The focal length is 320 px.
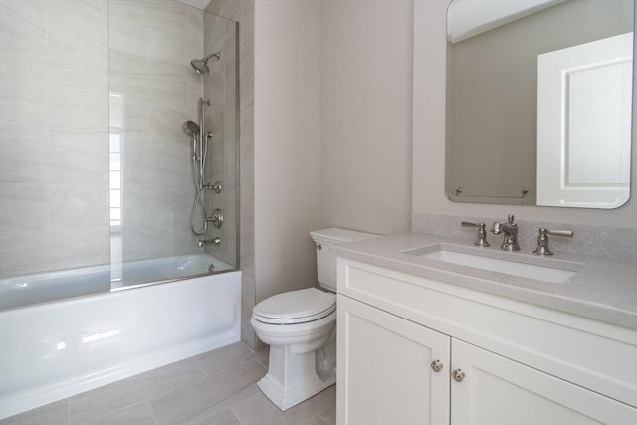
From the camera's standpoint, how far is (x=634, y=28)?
101 cm

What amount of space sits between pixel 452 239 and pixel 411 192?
37cm

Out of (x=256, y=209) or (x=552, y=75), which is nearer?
(x=552, y=75)

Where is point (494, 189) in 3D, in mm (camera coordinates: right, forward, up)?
(747, 1361, 97)

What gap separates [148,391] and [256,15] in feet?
7.42

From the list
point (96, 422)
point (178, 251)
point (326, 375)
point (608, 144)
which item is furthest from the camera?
point (178, 251)

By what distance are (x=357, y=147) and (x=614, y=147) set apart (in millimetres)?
1236

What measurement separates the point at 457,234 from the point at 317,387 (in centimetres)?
106

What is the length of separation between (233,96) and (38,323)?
1728 mm

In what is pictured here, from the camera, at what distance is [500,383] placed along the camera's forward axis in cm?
80

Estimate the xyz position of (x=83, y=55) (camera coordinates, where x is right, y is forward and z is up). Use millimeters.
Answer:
(-1695, 2307, 1133)

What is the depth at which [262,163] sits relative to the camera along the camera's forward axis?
2100 millimetres

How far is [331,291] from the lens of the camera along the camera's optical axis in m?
1.96

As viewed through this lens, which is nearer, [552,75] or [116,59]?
[552,75]

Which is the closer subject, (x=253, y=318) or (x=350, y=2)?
(x=253, y=318)

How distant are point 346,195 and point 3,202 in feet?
7.38

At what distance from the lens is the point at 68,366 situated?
1650mm

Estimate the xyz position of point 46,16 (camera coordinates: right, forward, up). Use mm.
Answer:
(-1849, 2176, 1332)

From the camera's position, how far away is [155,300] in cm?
191

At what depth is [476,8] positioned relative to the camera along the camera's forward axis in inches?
55.1

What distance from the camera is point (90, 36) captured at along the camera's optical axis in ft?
7.63

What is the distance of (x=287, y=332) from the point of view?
59.7 inches

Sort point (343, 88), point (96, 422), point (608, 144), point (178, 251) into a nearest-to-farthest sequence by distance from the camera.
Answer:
point (608, 144), point (96, 422), point (343, 88), point (178, 251)
